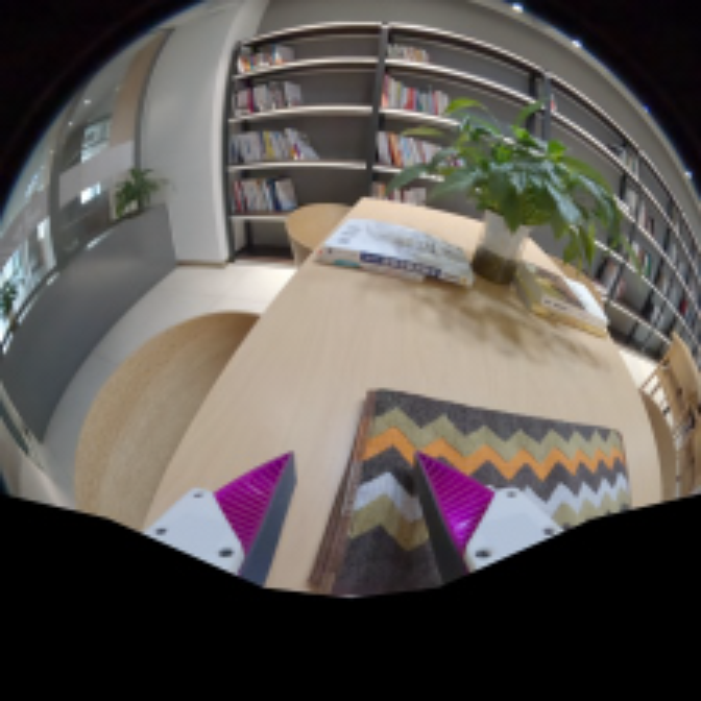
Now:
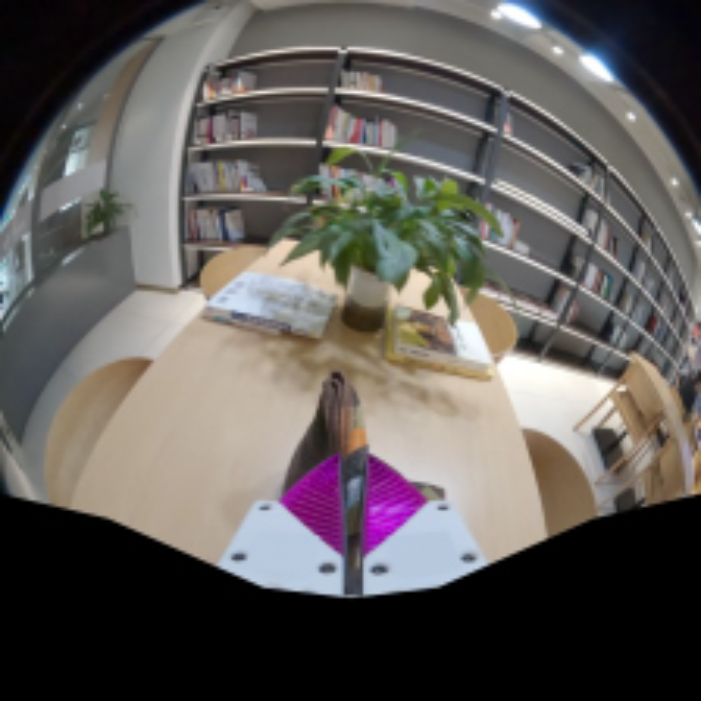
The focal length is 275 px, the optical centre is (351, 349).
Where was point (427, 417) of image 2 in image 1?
[583, 368]
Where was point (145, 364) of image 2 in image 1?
[246, 316]
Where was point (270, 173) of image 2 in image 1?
[321, 142]
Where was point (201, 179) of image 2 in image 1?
[245, 150]
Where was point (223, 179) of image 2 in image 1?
[271, 148]
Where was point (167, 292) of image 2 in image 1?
[214, 267]
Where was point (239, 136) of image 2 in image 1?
[285, 104]
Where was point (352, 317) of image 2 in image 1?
[487, 268]
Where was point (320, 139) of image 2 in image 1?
[376, 106]
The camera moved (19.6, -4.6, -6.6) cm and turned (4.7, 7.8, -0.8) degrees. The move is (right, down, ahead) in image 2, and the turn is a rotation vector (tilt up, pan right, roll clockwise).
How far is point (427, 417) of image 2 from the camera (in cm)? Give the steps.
Match in image 1: (583, 368)
Lens distortion: too large to triangulate
Depth by eye ≈ 41.5 cm
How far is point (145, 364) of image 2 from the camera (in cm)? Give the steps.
Match in image 1: (246, 316)
Lens distortion: too large to triangulate
Depth by eye ≈ 43.0 cm
